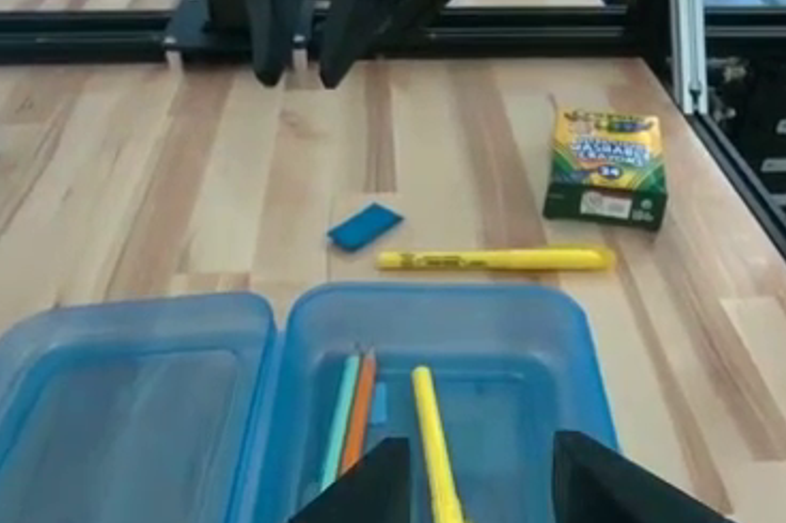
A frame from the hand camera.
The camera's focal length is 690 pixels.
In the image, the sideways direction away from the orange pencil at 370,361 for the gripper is right.
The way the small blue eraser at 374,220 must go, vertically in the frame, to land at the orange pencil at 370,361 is down.
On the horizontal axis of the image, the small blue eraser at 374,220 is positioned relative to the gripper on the left.
